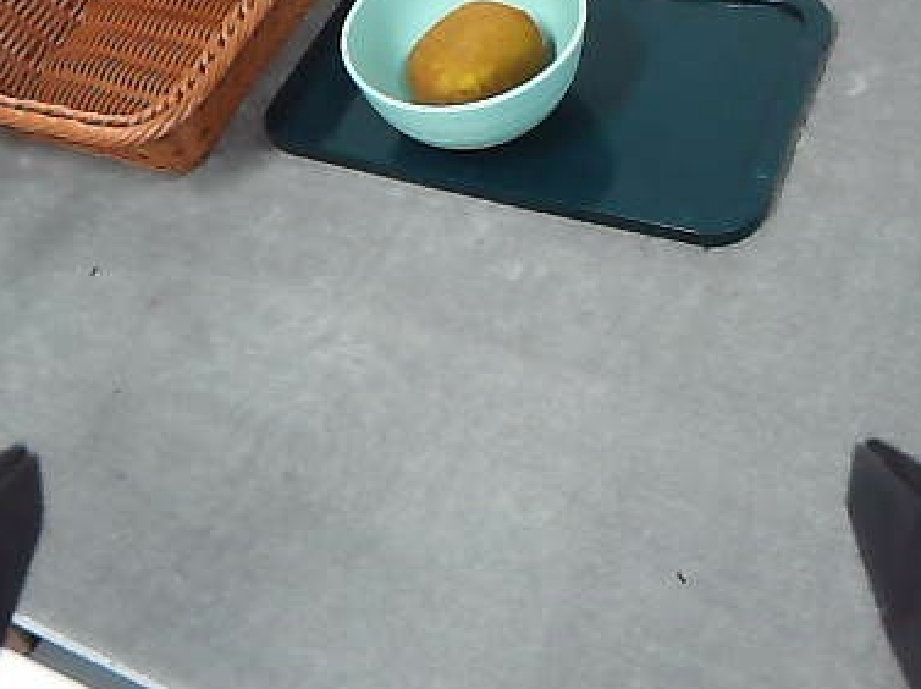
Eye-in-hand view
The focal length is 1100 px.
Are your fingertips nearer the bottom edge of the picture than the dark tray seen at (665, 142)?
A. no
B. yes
B. yes
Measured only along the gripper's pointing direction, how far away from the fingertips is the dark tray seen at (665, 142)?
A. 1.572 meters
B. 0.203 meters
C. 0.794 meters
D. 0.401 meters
D. 0.401 meters
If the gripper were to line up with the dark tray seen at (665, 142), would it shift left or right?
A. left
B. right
B. right
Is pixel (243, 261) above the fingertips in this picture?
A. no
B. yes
B. yes
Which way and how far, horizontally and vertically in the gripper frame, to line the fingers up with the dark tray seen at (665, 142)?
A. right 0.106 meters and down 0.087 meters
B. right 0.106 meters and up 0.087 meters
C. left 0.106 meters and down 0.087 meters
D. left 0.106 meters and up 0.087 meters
A. right 0.106 meters and down 0.087 meters
